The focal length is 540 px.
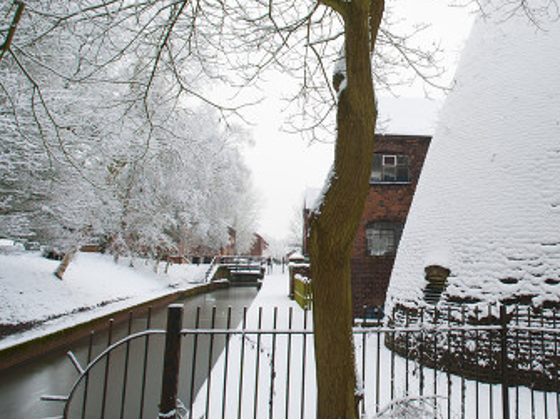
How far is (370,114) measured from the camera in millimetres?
4534

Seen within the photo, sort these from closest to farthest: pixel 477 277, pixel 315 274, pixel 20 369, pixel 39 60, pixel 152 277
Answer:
pixel 315 274 → pixel 39 60 → pixel 477 277 → pixel 20 369 → pixel 152 277

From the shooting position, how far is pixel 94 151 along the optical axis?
62.6 feet

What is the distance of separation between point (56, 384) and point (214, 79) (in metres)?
7.32

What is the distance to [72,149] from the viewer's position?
17.1 metres

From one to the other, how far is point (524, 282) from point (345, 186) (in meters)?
5.25

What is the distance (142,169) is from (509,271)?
2308 centimetres

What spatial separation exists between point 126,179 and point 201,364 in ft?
60.2

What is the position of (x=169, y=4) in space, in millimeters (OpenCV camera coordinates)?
(-1068, -2166, 5982)

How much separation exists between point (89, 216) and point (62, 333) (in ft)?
18.2

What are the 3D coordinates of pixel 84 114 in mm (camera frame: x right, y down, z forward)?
(-4858, -2666, 16300)

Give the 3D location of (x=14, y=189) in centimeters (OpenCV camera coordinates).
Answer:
(-651, -70, 1680)

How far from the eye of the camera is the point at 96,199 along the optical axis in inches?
844

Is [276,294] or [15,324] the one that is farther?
[276,294]

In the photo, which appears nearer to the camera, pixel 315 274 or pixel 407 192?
pixel 315 274

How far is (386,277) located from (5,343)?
1056 centimetres

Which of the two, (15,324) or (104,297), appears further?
(104,297)

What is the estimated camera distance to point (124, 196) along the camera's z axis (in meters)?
30.4

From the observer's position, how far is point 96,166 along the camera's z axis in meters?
21.2

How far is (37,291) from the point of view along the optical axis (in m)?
22.2

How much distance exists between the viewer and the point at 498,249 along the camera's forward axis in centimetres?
869

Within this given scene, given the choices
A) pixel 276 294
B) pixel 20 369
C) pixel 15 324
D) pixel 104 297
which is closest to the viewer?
pixel 20 369

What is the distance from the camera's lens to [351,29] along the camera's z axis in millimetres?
4510
